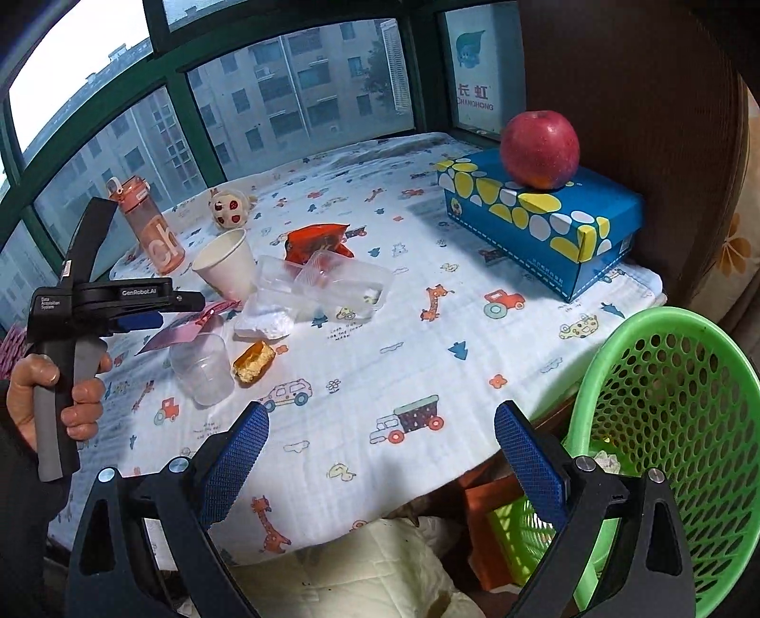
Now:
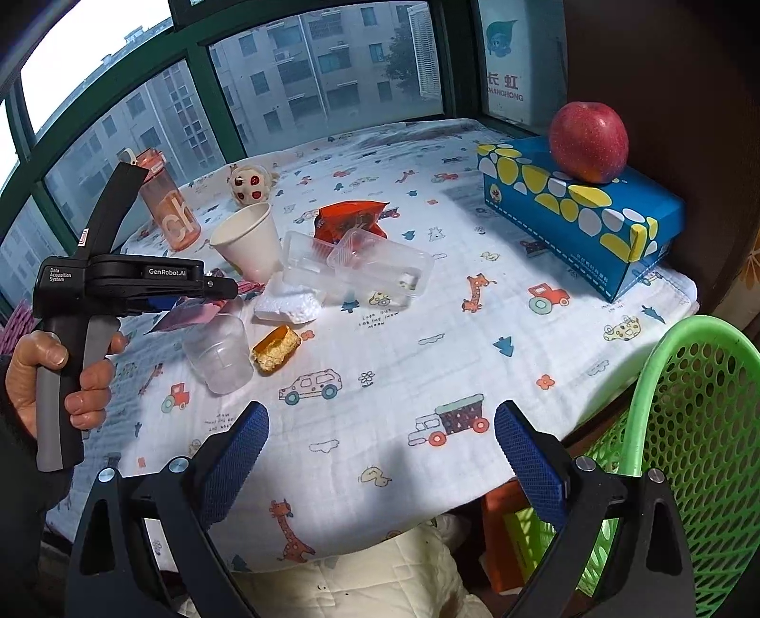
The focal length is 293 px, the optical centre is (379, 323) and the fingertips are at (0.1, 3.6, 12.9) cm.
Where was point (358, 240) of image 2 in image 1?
[324, 261]
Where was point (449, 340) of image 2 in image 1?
[408, 347]
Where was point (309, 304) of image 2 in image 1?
[282, 321]
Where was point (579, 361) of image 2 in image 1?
[533, 359]
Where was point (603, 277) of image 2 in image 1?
[559, 279]
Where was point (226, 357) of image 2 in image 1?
[210, 371]
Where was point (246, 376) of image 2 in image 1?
[228, 388]
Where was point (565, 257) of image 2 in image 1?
[523, 263]
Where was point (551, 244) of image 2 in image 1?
[509, 251]
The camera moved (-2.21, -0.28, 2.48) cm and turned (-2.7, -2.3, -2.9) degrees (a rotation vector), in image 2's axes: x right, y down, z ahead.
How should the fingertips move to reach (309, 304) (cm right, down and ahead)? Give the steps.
Match in image 1: (282, 321)
Lens distortion: too large to triangulate
Estimated depth ≈ 26.2 cm
Right of the camera ≈ -6.4 cm
Down from the camera ≈ -1.8 cm
From the fingertips = (right, down, depth) - fingertips = (-6.4, -1.8, 26.2) - (0.1, 3.6, 12.9) = (-6.5, -5.4, 13.3) cm
If I closed now, would that point be between the fingertips? no
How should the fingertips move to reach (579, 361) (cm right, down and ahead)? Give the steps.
Match in image 1: (533, 359)
Lens distortion: too large to triangulate
Estimated depth ≈ 18.7 cm
Right of the camera ≈ 15.5 cm
Down from the camera ≈ 2.9 cm
From the fingertips = (right, down, depth) - fingertips = (15.5, 2.9, 18.7) - (0.1, 3.6, 12.9) = (15.4, -0.7, 5.8) cm
If I closed now, would that point be between the fingertips? no
